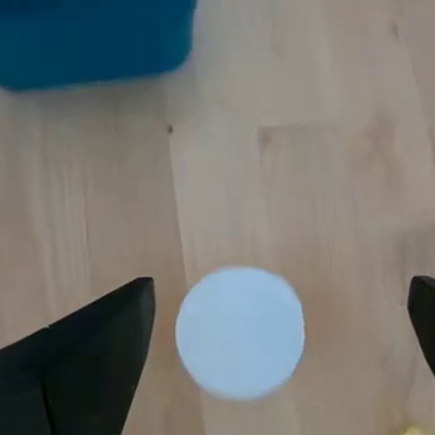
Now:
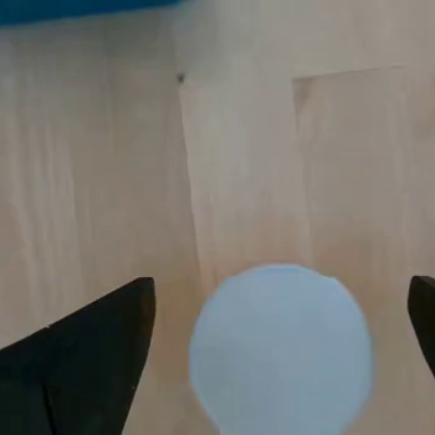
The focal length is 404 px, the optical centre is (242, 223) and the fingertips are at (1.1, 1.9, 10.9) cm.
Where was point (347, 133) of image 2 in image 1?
[299, 170]
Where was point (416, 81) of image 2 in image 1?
[352, 133]
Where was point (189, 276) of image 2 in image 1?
[175, 277]
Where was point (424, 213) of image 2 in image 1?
[359, 231]
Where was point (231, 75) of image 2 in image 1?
[210, 125]
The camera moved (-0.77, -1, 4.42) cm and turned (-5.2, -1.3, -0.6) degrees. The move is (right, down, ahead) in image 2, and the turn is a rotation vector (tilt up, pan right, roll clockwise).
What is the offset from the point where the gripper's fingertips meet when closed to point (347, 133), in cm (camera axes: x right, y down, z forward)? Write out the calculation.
Match in image 1: (299, 170)
Lens distortion: small
With the camera's turn undone = (299, 170) rotated by (5.2, 1.3, 0.6) degrees = (310, 133)
Parallax in x = 310 - 347 = -37 px
Pixels from centre = 310 - 242 = 68 px
Depth = (focal length × move right - pixels from centre × move ahead) / parallax = (404 × (-0.77) - 68 × 4.42) / (-37) = (-311.08 - 300.56) / (-37) = -611.64 / (-37) = 16.5 cm
Right of the camera = (x - centre x) × depth / focal length = (347 - 242) × 16.5 / 404 = 4.3 cm
Down from the camera = (y - centre y) × depth / focal length = (133 - 223) × 16.5 / 404 = -3.7 cm
From the fingertips = (right, down, depth) - fingertips = (4.3, -3.7, 16.5) - (1.1, 1.9, 10.9) = (3.2, -5.6, 5.6) cm
Between the fingers? no
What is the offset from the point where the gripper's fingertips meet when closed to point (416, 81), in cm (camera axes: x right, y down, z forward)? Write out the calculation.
Match in image 1: (352, 133)
Lens distortion: small
With the camera's turn undone = (352, 133) rotated by (5.2, 1.3, 0.6) degrees = (366, 94)
Parallax in x = 366 - 416 = -50 px
Pixels from centre = 366 - 242 = 124 px
Depth = (focal length × move right - pixels from centre × move ahead) / parallax = (404 × (-0.77) - 124 × 4.42) / (-50) = (-311.08 - 548.08) / (-50) = -859.16 / (-50) = 17.2 cm
Right of the camera = (x - centre x) × depth / focal length = (416 - 242) × 17.2 / 404 = 7.4 cm
Down from the camera = (y - centre y) × depth / focal length = (81 - 223) × 17.2 / 404 = -6.0 cm
From the fingertips = (right, down, depth) - fingertips = (7.4, -6.0, 17.2) - (1.1, 1.9, 10.9) = (6.3, -7.9, 6.3) cm
Between the fingers? no
